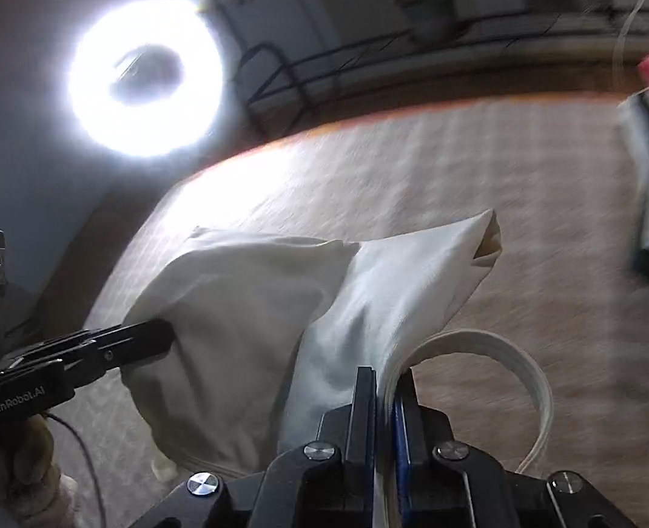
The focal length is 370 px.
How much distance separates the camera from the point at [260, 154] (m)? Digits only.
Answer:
0.564
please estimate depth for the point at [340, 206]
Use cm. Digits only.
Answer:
37.1
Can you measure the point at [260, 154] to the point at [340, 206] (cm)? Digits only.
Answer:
25.3
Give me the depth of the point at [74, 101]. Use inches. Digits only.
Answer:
19.0
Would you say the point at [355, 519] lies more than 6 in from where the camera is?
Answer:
No.
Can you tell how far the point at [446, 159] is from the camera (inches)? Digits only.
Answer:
13.5
